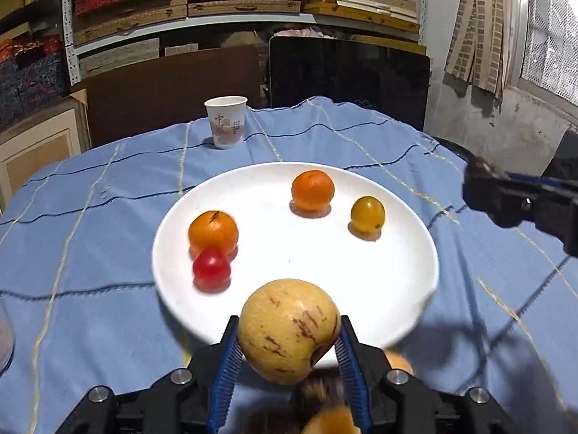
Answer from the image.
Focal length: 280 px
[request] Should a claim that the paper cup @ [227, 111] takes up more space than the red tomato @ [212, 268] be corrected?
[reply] no
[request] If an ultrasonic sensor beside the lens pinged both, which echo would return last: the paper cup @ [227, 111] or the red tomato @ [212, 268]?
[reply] the paper cup
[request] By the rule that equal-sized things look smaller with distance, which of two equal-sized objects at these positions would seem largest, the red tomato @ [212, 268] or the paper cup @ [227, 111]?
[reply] the red tomato
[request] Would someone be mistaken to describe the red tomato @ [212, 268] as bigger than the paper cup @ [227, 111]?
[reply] yes
